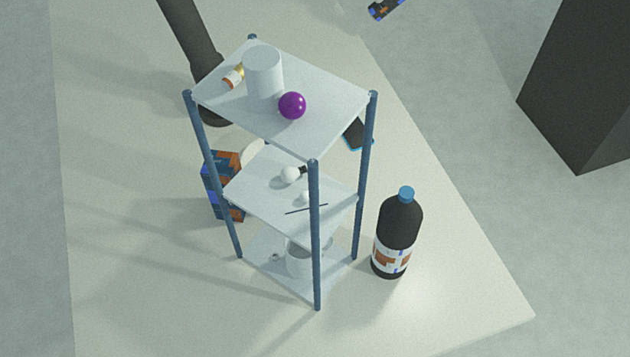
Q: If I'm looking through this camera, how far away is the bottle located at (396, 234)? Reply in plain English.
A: Looking through the camera, the bottle located at (396, 234) is about 95.6 cm away.
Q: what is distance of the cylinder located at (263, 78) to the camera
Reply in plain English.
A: The range from the camera to the cylinder located at (263, 78) is 63.5 cm.
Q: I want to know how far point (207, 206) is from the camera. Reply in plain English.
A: The distance between the lens and point (207, 206) is 126.2 cm.
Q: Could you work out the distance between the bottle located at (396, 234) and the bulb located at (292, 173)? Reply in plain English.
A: The bulb located at (292, 173) lies at a distance from the bottle located at (396, 234) of about 23.6 cm.
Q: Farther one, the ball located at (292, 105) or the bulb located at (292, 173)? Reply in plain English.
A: Looking at the ball located at (292, 105) and the bulb located at (292, 173), the one further back is the bulb.
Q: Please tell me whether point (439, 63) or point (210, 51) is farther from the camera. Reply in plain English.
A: Between point (210, 51) and point (439, 63), the one that lies farther from the camera is point (439, 63).
